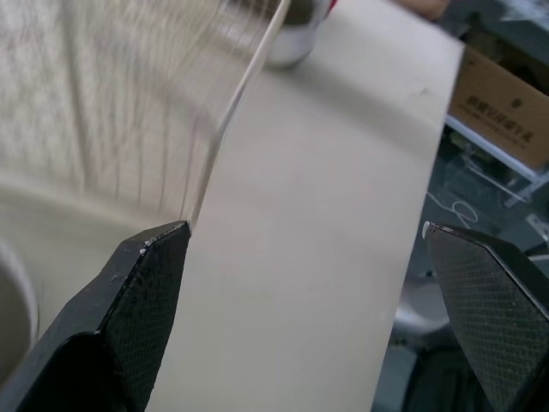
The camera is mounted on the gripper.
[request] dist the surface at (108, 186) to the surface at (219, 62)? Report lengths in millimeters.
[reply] My estimate is 202 millimeters.
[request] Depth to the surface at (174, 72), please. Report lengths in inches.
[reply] Its depth is about 13.4 inches.
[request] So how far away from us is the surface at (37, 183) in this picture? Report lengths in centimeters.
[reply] About 23.0 centimeters from the camera.
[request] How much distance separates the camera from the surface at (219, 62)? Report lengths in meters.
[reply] The surface at (219, 62) sits about 0.372 meters away.
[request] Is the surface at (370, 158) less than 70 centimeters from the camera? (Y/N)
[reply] Y
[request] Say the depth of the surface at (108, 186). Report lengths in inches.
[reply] Approximately 9.6 inches.
